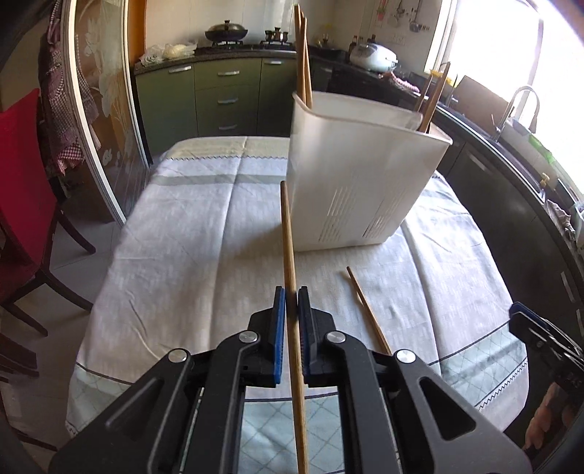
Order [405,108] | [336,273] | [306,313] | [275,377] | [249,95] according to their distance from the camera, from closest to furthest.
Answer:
[275,377], [306,313], [336,273], [405,108], [249,95]

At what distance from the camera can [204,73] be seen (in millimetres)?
1094

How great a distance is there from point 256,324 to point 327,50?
1962mm

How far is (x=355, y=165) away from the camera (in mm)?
160

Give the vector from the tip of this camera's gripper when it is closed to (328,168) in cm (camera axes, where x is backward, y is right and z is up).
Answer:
(-2.9, 2.8, 8.7)

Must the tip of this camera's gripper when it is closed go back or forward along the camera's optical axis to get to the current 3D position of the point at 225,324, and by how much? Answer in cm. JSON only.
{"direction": "forward", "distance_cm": 5.9}

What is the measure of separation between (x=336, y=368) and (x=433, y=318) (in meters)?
0.214

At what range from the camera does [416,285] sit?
239 mm

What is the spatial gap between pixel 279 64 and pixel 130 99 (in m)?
1.032

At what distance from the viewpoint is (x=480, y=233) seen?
1.051ft

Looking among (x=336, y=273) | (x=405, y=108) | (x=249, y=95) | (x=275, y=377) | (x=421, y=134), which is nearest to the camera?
(x=275, y=377)

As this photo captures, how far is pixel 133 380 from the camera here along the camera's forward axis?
5.37 inches

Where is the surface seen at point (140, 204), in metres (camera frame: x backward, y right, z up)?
(-0.266, -0.214, 0.050)

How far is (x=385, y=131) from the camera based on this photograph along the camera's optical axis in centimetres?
13.6

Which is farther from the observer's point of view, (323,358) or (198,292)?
(198,292)

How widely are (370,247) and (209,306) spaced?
0.648 feet

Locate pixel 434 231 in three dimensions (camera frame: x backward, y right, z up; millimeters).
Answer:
(-303, 229, 12)

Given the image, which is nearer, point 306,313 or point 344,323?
point 306,313

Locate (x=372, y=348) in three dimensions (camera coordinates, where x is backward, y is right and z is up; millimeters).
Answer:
(-189, 80, -106)

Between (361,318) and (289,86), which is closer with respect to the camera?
(361,318)

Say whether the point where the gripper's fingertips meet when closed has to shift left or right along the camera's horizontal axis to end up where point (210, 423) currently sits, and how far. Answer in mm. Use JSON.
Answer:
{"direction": "left", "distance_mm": 20}

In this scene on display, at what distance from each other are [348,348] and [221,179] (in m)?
0.301

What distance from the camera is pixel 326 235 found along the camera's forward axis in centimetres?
23.1

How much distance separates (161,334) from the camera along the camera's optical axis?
17.3 centimetres

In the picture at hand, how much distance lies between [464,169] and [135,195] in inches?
61.92

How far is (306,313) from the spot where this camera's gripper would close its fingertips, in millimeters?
36

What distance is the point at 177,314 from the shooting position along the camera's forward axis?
188 millimetres
